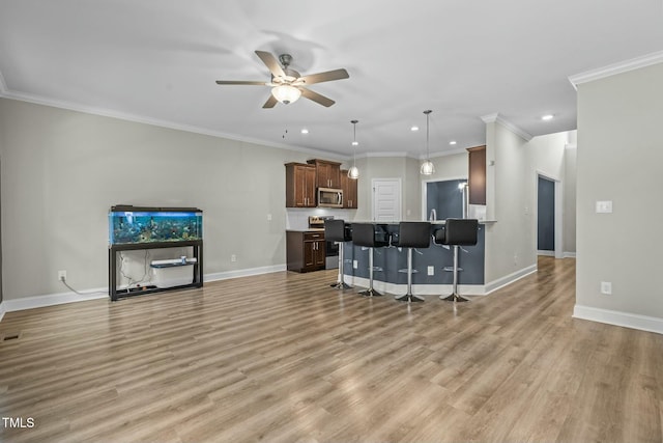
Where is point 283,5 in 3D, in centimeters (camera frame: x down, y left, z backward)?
(-158, 35, -228)

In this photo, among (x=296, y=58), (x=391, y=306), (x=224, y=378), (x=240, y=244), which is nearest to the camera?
(x=224, y=378)

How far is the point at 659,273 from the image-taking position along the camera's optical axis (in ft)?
9.86

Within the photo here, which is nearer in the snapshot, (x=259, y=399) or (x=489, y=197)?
(x=259, y=399)

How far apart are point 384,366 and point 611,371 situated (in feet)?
5.39

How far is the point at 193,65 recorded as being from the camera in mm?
3182

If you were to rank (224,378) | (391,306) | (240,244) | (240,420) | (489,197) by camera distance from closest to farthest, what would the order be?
(240,420) < (224,378) < (391,306) < (489,197) < (240,244)

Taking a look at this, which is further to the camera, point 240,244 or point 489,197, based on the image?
point 240,244

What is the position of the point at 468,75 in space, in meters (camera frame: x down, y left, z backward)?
(-1.60, -1.50, -3.41)

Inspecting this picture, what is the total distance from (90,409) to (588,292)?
15.0 ft

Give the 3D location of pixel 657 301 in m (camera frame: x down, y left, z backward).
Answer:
(0.77, -3.16, -3.02)

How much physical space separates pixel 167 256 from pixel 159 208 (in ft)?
2.76

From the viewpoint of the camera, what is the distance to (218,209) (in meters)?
5.64

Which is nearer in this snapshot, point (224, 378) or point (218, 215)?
point (224, 378)

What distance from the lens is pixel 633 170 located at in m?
3.13

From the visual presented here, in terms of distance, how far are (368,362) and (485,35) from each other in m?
2.86

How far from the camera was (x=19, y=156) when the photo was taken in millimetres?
3879

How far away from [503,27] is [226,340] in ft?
11.8

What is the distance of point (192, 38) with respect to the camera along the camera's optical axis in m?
2.69

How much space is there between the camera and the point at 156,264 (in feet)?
15.3

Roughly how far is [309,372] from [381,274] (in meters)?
2.71

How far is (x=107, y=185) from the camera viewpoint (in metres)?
4.51

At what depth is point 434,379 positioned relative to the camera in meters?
2.17
